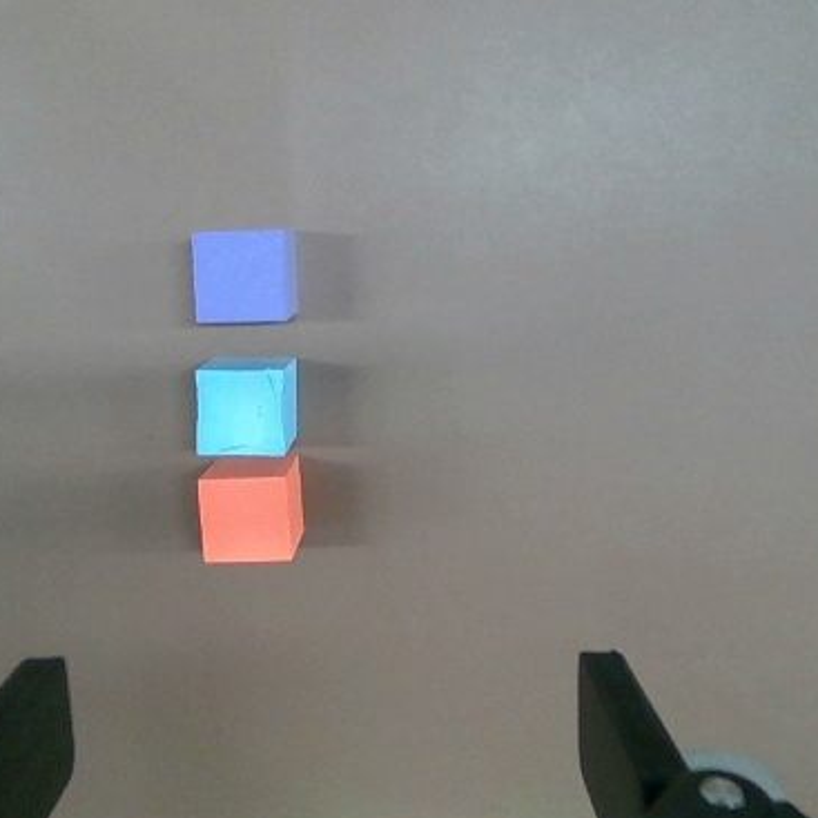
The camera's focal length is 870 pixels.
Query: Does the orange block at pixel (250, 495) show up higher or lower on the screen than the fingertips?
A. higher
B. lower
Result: A.
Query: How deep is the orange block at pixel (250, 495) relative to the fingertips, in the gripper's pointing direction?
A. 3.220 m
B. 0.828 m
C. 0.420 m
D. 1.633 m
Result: C.
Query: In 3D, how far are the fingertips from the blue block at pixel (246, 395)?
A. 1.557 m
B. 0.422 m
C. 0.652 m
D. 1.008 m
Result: B.
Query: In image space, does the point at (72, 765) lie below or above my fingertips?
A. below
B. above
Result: A.
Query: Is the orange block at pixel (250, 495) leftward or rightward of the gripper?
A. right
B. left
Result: B.
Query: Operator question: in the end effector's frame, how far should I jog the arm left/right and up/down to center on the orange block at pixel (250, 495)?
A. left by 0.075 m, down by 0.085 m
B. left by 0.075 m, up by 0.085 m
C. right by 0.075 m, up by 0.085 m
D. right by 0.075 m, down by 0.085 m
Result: A.
